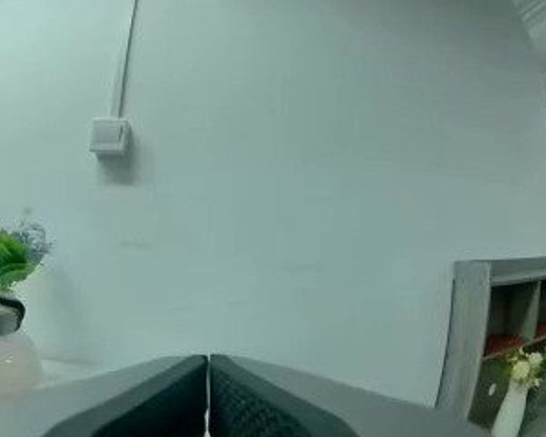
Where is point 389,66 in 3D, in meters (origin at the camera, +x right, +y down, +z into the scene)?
(0.393, -0.488, 0.835)

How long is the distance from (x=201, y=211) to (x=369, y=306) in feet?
1.694

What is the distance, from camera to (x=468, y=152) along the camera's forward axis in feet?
2.888

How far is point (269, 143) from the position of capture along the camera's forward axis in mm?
710

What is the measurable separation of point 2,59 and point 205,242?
2.898ft

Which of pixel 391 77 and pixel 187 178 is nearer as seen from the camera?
pixel 187 178

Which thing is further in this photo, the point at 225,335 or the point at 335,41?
the point at 335,41

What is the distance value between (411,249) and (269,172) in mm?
467

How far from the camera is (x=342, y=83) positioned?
2.570ft

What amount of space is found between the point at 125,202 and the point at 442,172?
93.7 cm

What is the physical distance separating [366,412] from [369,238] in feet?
2.379

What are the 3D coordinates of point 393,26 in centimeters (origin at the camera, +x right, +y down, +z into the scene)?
(45.0, -67.3, 86.6)

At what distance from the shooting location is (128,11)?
65.2 cm

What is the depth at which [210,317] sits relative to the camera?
63.6 centimetres

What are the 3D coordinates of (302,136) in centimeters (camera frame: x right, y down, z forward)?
(8.1, -21.9, 73.4)

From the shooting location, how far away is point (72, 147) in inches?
23.11

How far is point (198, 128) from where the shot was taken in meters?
0.670

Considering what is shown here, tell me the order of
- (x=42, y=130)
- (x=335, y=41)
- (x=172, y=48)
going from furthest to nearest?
(x=335, y=41)
(x=172, y=48)
(x=42, y=130)

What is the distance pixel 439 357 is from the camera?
2.579 feet

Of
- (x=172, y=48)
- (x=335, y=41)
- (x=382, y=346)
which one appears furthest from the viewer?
(x=335, y=41)

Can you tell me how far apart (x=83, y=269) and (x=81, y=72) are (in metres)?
0.553

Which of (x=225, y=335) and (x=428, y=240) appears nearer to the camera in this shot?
(x=225, y=335)

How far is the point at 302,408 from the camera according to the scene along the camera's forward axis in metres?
0.068
